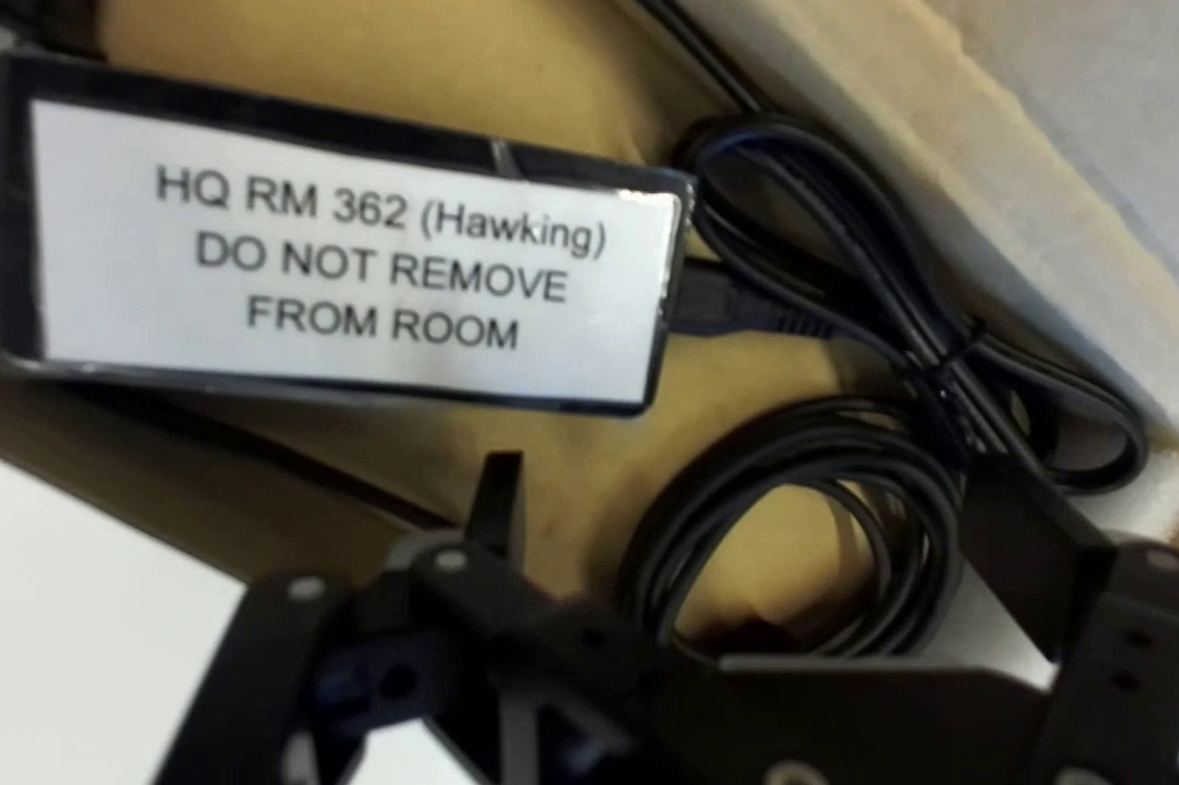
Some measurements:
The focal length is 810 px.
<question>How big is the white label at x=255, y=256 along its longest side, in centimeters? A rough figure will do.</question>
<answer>It's about 10 centimeters long.</answer>
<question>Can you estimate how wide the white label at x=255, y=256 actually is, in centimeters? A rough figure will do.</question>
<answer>My estimate is 4 centimeters.</answer>
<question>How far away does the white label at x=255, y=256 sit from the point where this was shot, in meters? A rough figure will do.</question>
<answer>0.13 meters, roughly.</answer>
